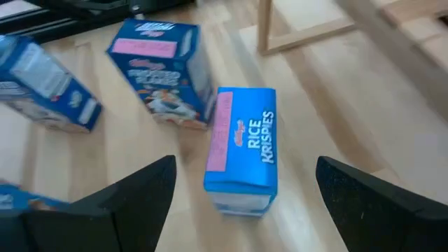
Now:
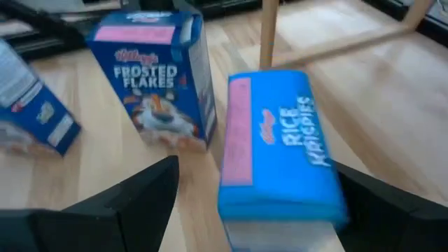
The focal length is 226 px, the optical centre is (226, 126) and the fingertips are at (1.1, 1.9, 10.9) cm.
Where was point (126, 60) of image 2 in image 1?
[138, 65]
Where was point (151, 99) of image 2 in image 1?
[160, 91]
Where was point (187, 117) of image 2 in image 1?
[190, 106]
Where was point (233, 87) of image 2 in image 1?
[219, 99]
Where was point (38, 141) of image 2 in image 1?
[72, 122]
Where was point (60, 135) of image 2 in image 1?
[87, 115]
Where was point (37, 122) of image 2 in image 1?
[69, 106]
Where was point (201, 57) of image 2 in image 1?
[199, 63]
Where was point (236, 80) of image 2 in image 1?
[222, 93]
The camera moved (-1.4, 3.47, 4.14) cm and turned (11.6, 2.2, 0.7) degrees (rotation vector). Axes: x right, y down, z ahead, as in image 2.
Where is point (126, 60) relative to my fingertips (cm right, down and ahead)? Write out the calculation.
Same point in image 1: (138, 65)
Lens distortion: small
Corrected for the turn = (138, 65) rotated by (-11.6, -2.2, -0.7) degrees = (130, 113)
Shift in y = 113 - 60 = 53 px
Pixels from centre = 113 - 126 = -13 px
Depth = (focal length * move down - pixels from centre * move ahead) / shift = (226 * 3.47 - (-13) * 4.14) / 53 = (784.22 - (-53.82)) / 53 = 838.04 / 53 = 15.8 cm
Right of the camera = (x - centre x) * depth / focal length = (126 - 226) * 15.8 / 226 = -7.0 cm
Down from the camera = (y - centre y) * depth / focal length = (60 - 126) * 15.8 / 226 = -4.6 cm
Offset = (right, down, depth) - fingertips = (-7.0, -4.6, 15.8) - (1.1, 1.9, 10.9) = (-8.1, -6.5, 4.9) cm
Between the fingers? no
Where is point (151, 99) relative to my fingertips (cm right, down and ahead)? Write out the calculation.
Same point in image 1: (160, 91)
Lens distortion: small
Corrected for the turn = (160, 91) rotated by (-11.6, -2.2, -0.7) degrees = (151, 138)
Shift in y = 138 - 99 = 39 px
Pixels from centre = 138 - 126 = 12 px
Depth = (focal length * move down - pixels from centre * move ahead) / shift = (226 * 3.47 - 12 * 4.14) / 39 = (784.22 - 49.68) / 39 = 734.54 / 39 = 18.8 cm
Right of the camera = (x - centre x) * depth / focal length = (151 - 226) * 18.8 / 226 = -6.2 cm
Down from the camera = (y - centre y) * depth / focal length = (99 - 126) * 18.8 / 226 = -2.2 cm
Offset = (right, down, depth) - fingertips = (-6.2, -2.2, 18.8) - (1.1, 1.9, 10.9) = (-7.3, -4.1, 7.9) cm
Between the fingers? no
